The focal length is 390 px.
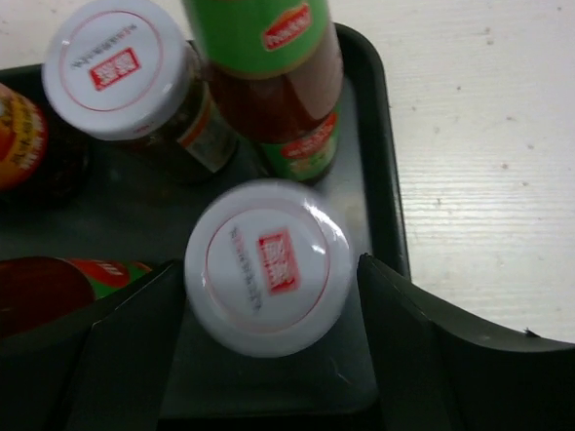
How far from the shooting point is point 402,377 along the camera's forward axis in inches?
3.82

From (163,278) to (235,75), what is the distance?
68 millimetres

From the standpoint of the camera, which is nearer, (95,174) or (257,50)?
(257,50)

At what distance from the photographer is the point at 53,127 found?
220mm

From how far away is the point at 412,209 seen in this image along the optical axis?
0.227m

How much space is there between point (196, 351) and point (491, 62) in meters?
0.252

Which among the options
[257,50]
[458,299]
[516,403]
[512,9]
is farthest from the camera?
[512,9]

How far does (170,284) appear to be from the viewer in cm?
13.0

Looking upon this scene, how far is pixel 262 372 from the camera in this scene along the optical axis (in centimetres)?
22.3

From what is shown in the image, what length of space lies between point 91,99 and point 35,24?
185 mm

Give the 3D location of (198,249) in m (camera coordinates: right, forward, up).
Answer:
(-0.030, 0.130, -0.011)

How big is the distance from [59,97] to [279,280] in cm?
11.8

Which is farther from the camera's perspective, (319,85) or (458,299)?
(458,299)

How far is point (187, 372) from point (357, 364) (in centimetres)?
10.0

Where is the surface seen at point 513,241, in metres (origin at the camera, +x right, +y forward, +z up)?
(0.129, 0.219, -0.015)

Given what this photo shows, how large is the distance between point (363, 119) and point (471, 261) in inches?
4.13

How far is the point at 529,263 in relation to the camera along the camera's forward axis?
0.216m

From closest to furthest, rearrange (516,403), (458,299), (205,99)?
(516,403)
(205,99)
(458,299)

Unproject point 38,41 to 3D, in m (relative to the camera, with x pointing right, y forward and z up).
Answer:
(-0.180, 0.273, 0.126)

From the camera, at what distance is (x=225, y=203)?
0.427 feet

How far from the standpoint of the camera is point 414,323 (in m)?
0.087

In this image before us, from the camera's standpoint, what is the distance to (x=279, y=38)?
100mm
